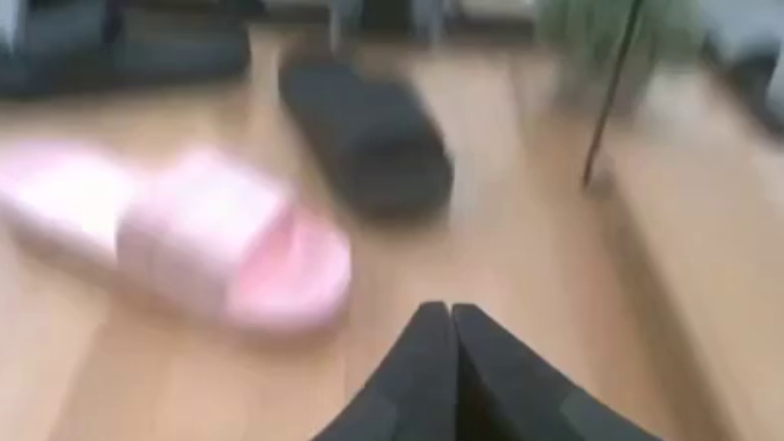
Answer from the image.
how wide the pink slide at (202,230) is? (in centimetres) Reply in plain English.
Best guess: 9.7 centimeters.

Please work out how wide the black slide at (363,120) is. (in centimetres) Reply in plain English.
8.7 centimeters

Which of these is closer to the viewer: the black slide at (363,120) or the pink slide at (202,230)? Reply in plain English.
It looks like the pink slide is nearer.

